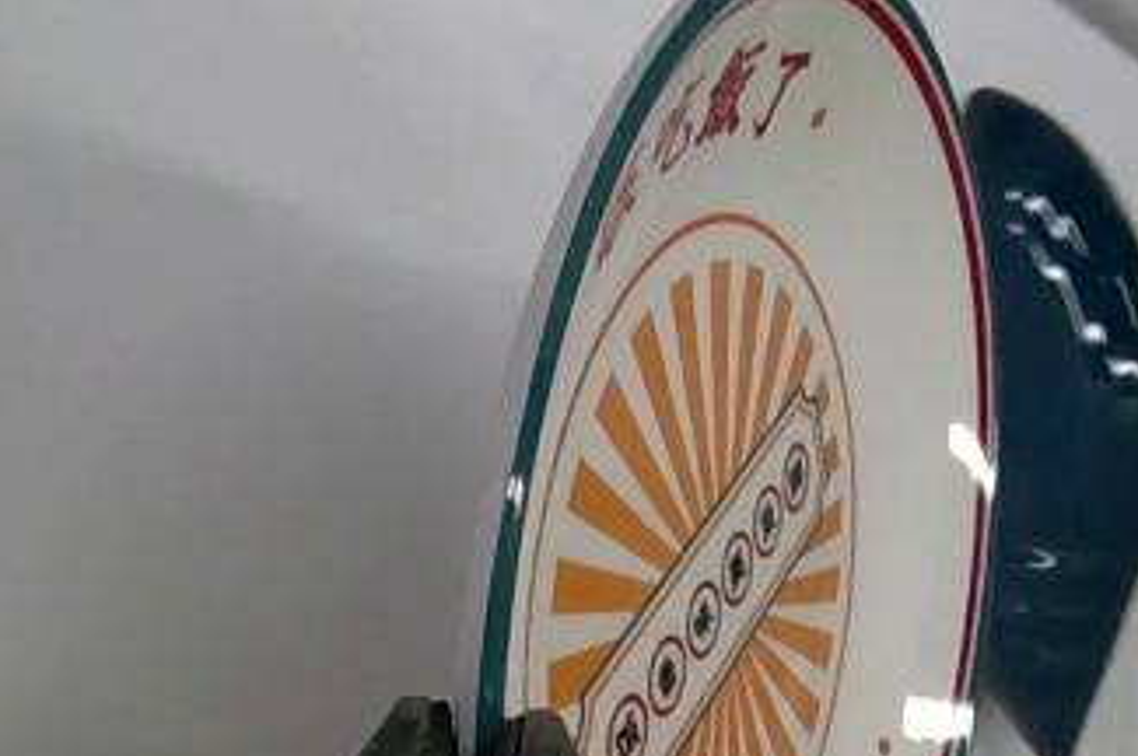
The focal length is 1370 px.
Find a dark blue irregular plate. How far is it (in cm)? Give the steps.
Pixel: (1083, 348)
Edges: (1067, 132), (1086, 719)
Size in pixels = sqrt((1086 - 1067)**2 + (719 - 132)**2) = 587 px
Physical size ~ 19.3 cm
Distance from the camera = focal length * physical size / size in pixels = 1370 * 19.3 / 587 = 45.0 cm
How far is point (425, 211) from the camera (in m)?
0.34
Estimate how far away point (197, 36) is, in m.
0.31
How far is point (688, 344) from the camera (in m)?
0.20
